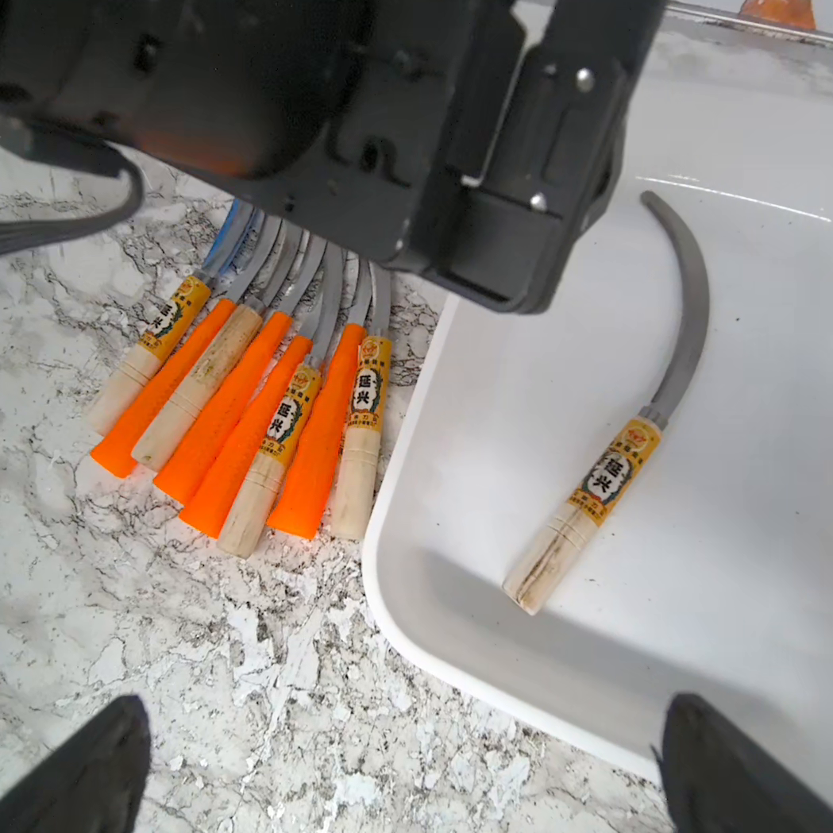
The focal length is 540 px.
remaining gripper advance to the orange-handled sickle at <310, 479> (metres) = 0.235
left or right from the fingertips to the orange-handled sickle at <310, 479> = left
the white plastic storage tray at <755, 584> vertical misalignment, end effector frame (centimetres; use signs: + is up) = -12.2
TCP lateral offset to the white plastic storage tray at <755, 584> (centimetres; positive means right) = 20.4
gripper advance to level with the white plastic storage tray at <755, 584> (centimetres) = 17.1
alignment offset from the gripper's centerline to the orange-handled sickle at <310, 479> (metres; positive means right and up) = -0.054, -0.098
